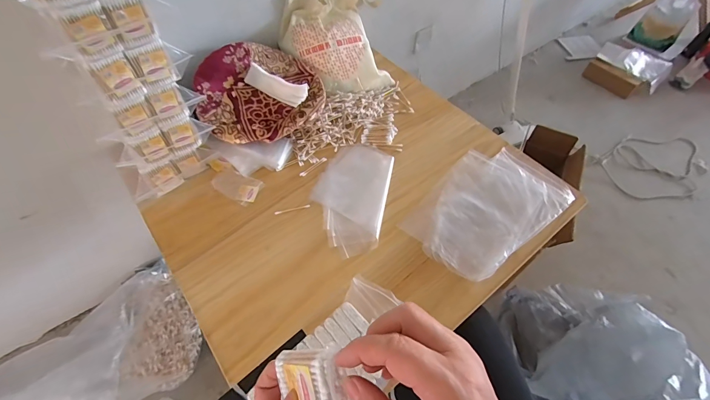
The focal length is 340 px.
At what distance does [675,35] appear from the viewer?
1688 millimetres

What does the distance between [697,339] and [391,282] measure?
1.122 meters

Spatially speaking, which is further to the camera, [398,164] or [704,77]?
[704,77]

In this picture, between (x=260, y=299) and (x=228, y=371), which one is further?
(x=260, y=299)

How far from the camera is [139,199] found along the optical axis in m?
0.700

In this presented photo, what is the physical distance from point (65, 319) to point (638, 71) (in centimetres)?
247.4

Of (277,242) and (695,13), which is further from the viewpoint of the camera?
(695,13)

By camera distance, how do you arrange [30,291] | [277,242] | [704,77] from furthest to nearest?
[704,77] → [30,291] → [277,242]

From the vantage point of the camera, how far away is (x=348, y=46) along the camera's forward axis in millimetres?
857

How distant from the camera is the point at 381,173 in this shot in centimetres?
75.5

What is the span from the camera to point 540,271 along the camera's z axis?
1163mm

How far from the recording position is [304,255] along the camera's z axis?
2.123 feet

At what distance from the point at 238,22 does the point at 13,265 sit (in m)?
0.920

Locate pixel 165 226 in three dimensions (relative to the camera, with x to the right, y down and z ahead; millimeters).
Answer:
(-380, 54, 684)

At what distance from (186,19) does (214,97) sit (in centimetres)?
18.8

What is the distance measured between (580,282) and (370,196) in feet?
2.816

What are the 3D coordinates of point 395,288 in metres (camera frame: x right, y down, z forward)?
(0.075, 0.162, 0.624)

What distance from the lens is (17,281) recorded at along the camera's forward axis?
96.4 cm

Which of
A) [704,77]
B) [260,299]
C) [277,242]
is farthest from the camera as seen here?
[704,77]

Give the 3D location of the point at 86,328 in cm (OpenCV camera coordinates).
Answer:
(-67.6, 32.3, 86.2)

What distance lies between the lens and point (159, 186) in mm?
711

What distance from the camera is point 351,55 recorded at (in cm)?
86.0

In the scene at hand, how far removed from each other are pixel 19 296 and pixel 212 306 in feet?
2.664
